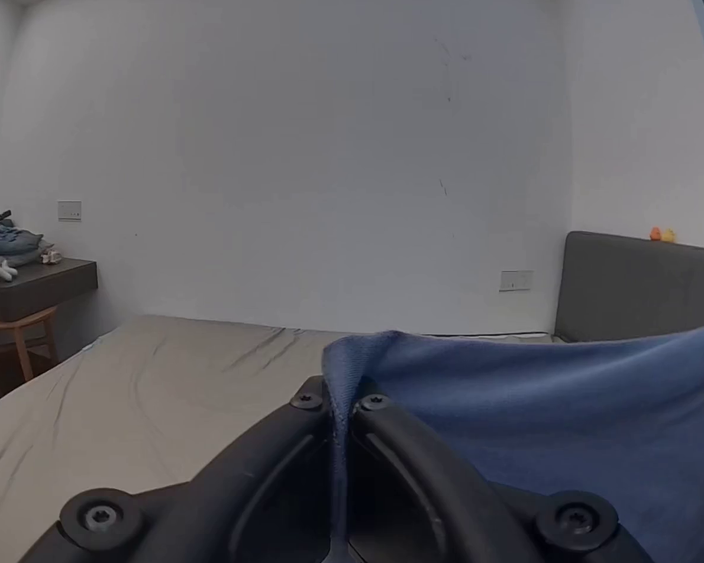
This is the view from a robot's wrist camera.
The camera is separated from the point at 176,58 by 1.1m.
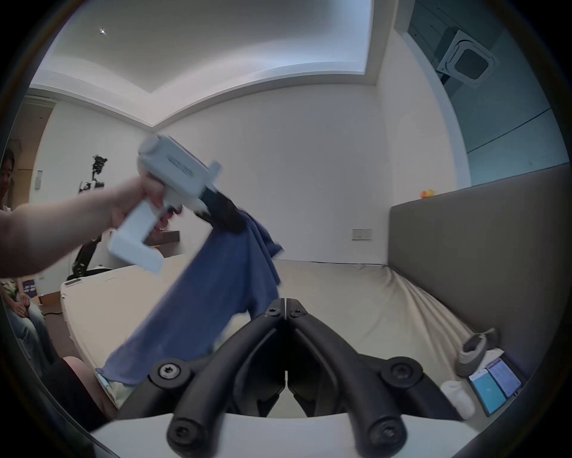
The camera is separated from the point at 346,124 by 1.4m.
